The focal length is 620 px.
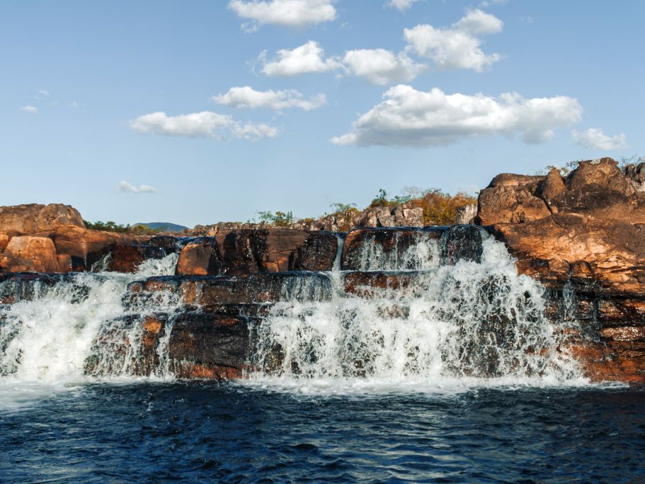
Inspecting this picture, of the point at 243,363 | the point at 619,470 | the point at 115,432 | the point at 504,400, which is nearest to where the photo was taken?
the point at 619,470

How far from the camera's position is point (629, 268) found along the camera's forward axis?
14058 mm

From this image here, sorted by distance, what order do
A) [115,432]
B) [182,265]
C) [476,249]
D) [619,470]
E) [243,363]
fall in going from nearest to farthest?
[619,470], [115,432], [243,363], [476,249], [182,265]

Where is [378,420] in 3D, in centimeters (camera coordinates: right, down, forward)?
(85, 270, 940)

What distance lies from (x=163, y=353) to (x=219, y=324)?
1.25 meters

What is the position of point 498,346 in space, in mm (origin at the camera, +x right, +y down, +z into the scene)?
(3601, 2150, 12748)

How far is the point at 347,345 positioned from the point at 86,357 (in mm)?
5490

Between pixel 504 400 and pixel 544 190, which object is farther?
pixel 544 190

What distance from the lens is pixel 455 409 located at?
9991mm

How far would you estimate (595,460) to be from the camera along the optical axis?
25.4ft

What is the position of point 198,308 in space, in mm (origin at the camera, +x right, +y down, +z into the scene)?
(-2759, 1483, 13845)

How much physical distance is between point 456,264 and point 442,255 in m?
2.37

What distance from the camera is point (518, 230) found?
612 inches

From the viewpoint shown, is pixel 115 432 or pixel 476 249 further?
pixel 476 249

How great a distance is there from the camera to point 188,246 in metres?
20.6

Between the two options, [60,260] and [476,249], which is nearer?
[476,249]

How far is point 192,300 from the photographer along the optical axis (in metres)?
15.4

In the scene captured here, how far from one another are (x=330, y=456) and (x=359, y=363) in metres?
4.78

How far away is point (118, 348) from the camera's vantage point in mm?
12995

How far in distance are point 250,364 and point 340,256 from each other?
6.86 m

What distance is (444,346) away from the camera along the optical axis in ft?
42.1

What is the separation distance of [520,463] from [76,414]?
6711mm

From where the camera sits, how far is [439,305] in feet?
44.3
